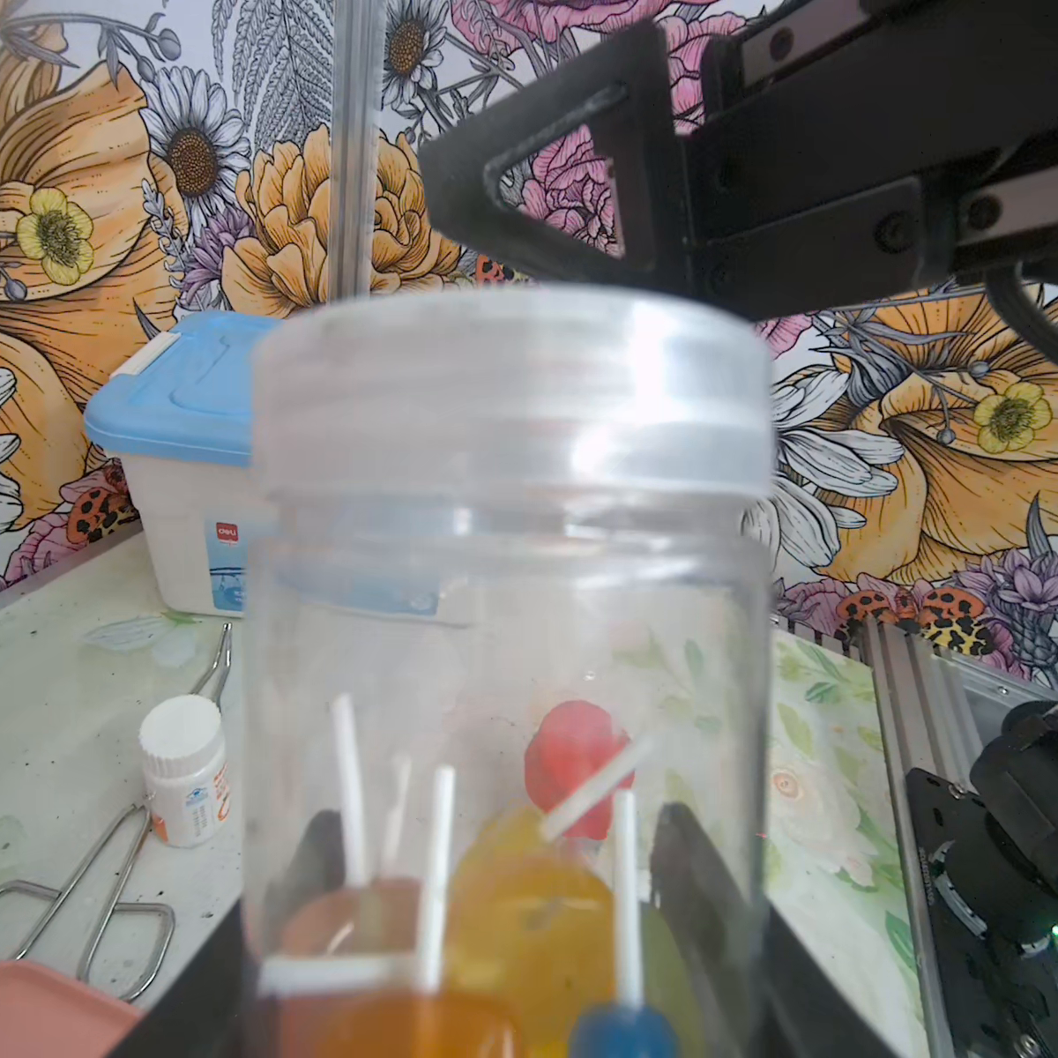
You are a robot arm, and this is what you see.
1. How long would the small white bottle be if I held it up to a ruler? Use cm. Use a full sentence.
The actual length of the small white bottle is close to 9.2 centimeters.
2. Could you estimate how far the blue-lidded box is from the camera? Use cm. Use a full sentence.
The blue-lidded box lies at roughly 43.2 centimeters from the camera.
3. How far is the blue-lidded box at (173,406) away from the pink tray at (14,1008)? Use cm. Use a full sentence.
The actual distance between the blue-lidded box at (173,406) and the pink tray at (14,1008) is close to 33.3 centimeters.
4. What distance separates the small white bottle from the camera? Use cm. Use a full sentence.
The small white bottle lies at roughly 33.3 centimeters from the camera.
